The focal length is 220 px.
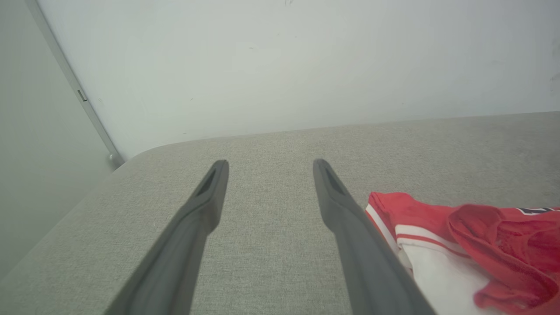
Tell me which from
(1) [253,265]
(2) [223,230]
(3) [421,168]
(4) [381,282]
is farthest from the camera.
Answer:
(3) [421,168]

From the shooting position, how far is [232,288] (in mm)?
189

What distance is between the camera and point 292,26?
530 mm

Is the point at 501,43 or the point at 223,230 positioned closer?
the point at 223,230

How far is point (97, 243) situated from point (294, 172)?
0.888 ft

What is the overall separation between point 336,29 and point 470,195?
1.521ft

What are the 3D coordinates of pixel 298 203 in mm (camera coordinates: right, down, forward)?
(23, 65, 265)

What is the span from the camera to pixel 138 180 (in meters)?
0.37

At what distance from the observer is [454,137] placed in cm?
35.2

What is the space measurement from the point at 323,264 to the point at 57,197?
743mm

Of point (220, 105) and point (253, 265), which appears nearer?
point (253, 265)

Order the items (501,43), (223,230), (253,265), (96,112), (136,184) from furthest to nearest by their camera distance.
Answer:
(96,112), (501,43), (136,184), (223,230), (253,265)

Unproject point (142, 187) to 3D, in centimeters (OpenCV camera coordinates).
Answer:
(-22.5, 6.0, 34.4)

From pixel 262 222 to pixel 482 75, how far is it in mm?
713

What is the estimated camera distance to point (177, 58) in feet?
1.92

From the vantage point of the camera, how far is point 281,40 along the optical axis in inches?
21.52

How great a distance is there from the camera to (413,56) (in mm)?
547

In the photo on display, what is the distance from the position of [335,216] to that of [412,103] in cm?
66.1

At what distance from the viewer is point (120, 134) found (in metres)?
0.73

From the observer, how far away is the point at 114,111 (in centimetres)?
68.3

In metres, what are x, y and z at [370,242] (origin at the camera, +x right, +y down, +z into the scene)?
(0.027, 0.027, 0.063)

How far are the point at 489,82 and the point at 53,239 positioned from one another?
1.00 m

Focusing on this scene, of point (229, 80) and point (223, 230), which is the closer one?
point (223, 230)
